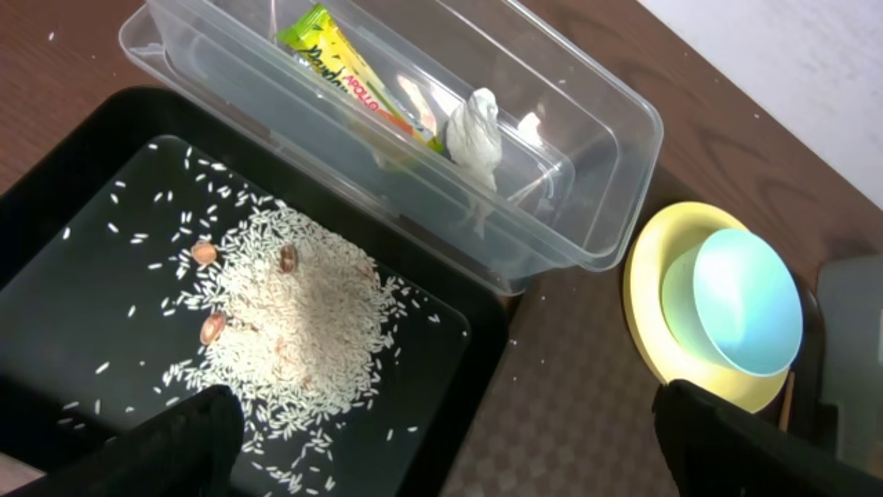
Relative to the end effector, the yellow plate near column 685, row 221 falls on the right.
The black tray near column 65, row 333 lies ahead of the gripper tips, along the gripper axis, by 130 millimeters.
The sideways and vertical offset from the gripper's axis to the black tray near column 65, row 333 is 212 millimeters to the left and 77 millimeters down.
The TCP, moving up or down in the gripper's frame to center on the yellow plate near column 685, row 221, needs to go 88 millimeters down.
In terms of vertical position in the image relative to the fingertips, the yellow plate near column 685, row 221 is further up.
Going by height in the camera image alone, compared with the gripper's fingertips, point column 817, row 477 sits lower.
